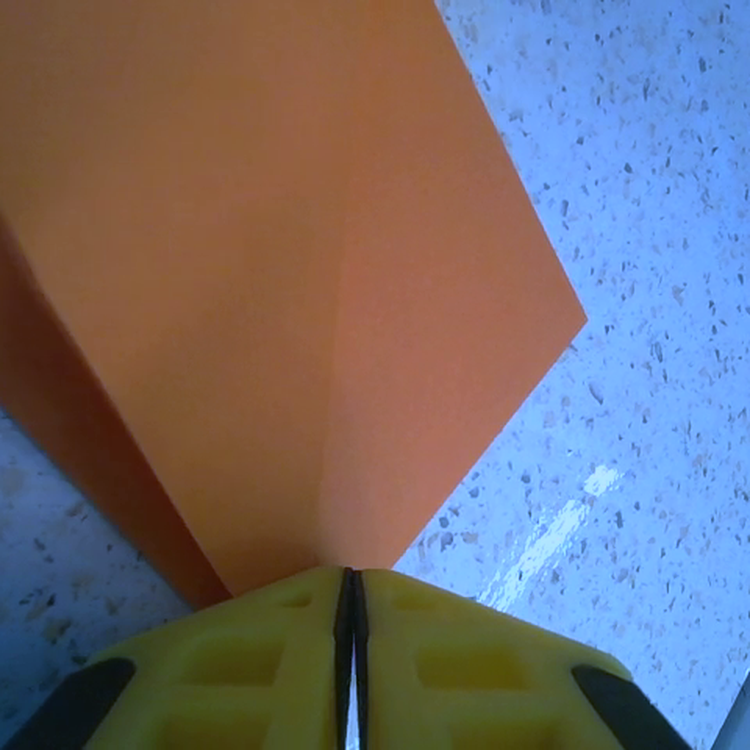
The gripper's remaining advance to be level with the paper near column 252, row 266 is 1.1 cm.
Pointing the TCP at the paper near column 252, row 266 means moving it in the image up.
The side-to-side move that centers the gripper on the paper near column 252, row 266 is 1.4 cm to the left.
